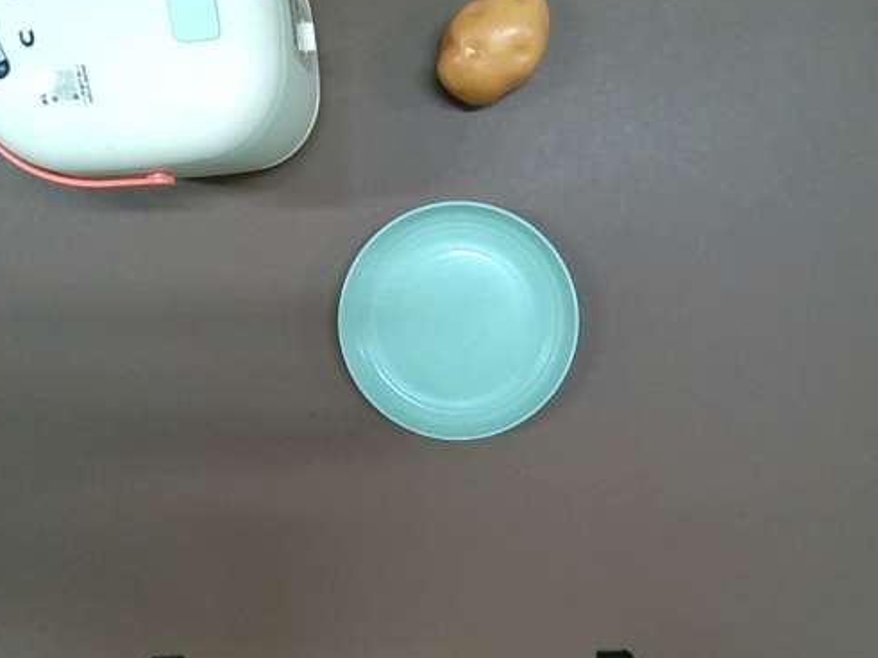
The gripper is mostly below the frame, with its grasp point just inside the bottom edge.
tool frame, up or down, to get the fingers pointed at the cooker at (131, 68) up
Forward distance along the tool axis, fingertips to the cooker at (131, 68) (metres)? 0.245 m
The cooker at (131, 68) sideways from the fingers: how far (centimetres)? left 16.1 cm
